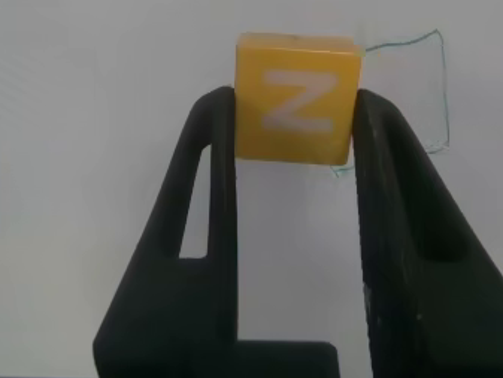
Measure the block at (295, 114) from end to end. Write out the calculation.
Actual size: about 3.3 cm
Endpoints: (292, 162), (300, 37)
Size in the image = sqrt((300 - 292)^2 + (162 - 37)^2) = 125 px
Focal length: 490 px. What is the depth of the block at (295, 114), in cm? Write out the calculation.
Distance from the camera = focal length * actual size / size in the image = 490 * 3.3 / 125 = 12.9 cm
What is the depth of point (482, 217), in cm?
21.7
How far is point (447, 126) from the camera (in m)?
0.203
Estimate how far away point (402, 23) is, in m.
0.188
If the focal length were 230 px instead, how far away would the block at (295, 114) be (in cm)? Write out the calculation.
Distance from the camera = focal length * actual size / size in the image = 230 * 3.3 / 125 = 6.1 cm
